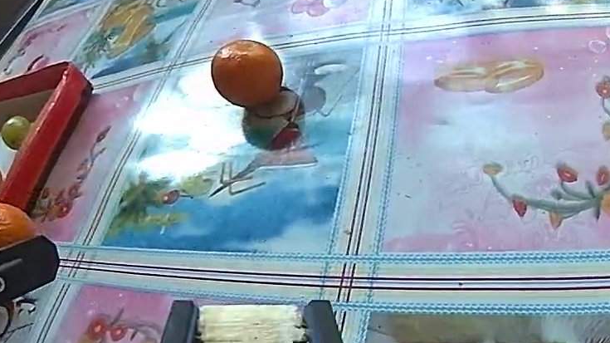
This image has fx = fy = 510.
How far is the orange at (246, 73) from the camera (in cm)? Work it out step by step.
True size ≈ 3.6 cm
Opposite edges: (212, 73), (282, 73)
Size in the image = 282 - 212 = 70 px
Distance from the camera = focal length * true size / size in the image = 510 * 3.6 / 70 = 26.2 cm
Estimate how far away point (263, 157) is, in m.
0.25
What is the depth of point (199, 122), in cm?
28.4
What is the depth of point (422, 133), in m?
0.22
